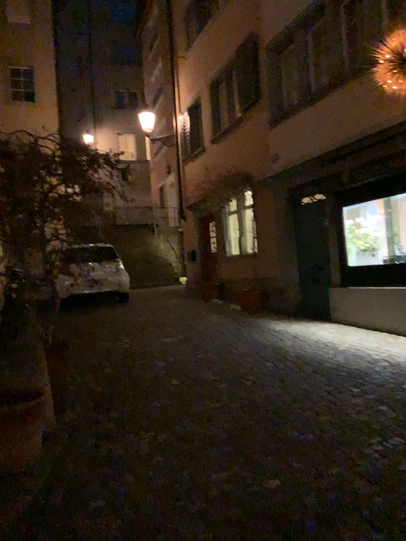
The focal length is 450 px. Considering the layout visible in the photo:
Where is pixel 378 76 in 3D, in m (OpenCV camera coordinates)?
(1.81, -1.93, 4.60)

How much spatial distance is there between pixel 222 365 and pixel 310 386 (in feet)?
3.84

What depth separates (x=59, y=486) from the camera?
8.63 ft

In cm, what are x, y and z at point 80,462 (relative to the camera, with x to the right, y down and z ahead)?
(-79, 129, 292)

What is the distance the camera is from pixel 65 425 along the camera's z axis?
3545mm

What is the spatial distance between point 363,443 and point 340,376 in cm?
147

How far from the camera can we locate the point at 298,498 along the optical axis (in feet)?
7.74

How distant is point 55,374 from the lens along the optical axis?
373cm

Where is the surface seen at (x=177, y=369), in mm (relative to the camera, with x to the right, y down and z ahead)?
(-271, 1165, 4973)

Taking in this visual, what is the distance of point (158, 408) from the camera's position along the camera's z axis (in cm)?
388

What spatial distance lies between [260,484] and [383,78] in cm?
402

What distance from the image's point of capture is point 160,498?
2471mm

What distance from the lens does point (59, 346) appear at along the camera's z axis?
382cm

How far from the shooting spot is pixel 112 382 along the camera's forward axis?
4.72 meters

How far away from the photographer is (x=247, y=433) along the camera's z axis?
321 cm

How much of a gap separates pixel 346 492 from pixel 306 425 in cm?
92
